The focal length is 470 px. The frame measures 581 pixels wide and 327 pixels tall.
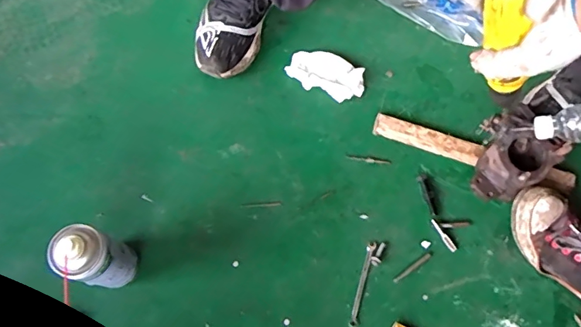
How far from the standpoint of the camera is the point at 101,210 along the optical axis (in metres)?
0.73

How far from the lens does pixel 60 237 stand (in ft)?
1.83

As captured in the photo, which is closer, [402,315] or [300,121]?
[402,315]

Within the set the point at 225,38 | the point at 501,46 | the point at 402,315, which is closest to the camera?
the point at 501,46

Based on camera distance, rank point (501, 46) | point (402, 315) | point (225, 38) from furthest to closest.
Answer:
point (225, 38) > point (402, 315) > point (501, 46)

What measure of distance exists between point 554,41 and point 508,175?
261 millimetres

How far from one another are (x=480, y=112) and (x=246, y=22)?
0.43m

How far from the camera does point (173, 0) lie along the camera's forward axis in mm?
863

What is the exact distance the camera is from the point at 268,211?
0.74 meters

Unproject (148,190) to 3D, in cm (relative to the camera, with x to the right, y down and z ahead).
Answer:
(-22.6, 4.3, 74.6)

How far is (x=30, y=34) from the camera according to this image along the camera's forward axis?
32.74 inches

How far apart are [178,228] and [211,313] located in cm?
13.7

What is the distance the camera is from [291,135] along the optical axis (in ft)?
2.56

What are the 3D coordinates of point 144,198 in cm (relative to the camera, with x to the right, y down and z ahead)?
(-23.0, 5.5, 74.2)

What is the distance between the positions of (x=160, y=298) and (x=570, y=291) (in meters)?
0.63

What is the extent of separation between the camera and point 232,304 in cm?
69.2

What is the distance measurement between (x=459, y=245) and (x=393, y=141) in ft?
0.65

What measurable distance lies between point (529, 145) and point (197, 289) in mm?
542

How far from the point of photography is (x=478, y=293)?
2.346 feet

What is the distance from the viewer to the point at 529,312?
705 mm

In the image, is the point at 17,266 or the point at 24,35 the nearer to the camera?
the point at 17,266

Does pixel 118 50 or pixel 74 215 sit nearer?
pixel 74 215

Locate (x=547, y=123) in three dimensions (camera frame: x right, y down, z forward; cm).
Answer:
(36.3, -5.6, 66.3)
